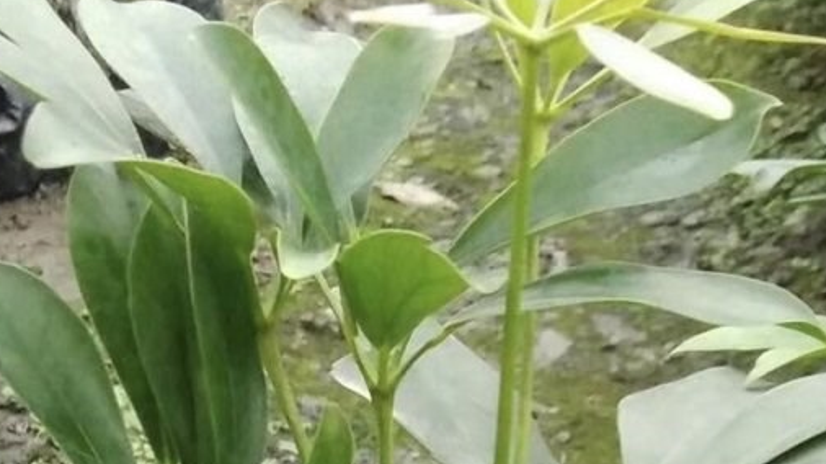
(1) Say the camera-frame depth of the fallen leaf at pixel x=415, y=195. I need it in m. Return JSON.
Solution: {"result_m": 1.41}
